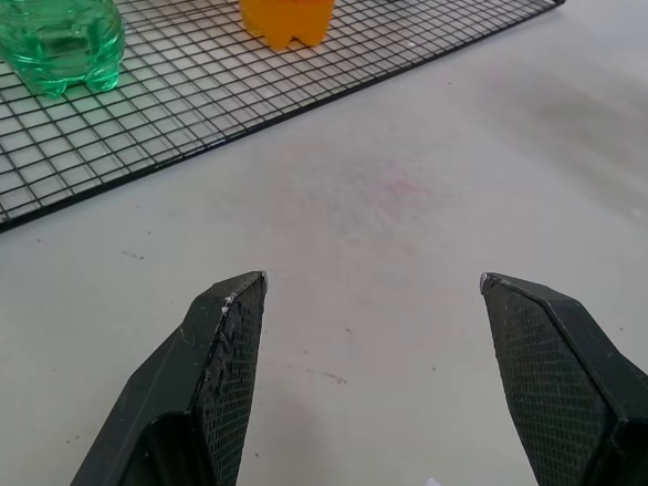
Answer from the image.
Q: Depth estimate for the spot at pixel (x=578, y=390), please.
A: Approximately 2.5 inches.
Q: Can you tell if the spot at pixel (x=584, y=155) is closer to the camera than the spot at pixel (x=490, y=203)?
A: no
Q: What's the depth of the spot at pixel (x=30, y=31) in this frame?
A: The depth is 7.6 inches.
